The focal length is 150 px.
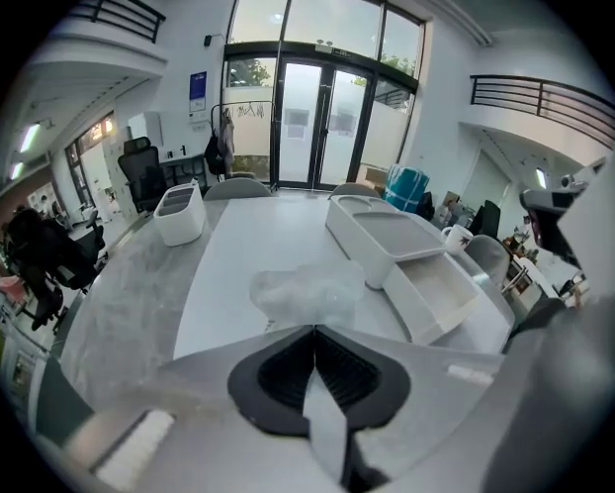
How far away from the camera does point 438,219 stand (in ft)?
9.110

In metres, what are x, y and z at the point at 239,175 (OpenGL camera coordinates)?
(-1.275, 1.337, -2.545)

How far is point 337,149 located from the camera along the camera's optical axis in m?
2.435

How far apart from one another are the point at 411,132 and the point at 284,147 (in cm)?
239.9

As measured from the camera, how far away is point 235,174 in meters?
2.521

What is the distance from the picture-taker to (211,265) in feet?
0.852

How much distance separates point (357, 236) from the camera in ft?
0.910

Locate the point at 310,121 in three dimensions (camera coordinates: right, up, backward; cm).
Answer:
(5.0, 211.5, -210.8)

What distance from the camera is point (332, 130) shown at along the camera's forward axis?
2214 millimetres

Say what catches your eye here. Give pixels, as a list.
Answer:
- crumpled clear plastic bag (307, 292)

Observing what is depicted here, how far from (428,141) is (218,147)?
12.122ft

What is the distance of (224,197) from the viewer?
52.1 centimetres

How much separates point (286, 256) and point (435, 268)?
347 mm

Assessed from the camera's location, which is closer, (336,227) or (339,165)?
(336,227)

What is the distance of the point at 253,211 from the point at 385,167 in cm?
319.8

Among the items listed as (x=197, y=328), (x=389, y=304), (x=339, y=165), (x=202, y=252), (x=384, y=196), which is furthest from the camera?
(x=339, y=165)

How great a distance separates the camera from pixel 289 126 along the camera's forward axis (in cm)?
213.6
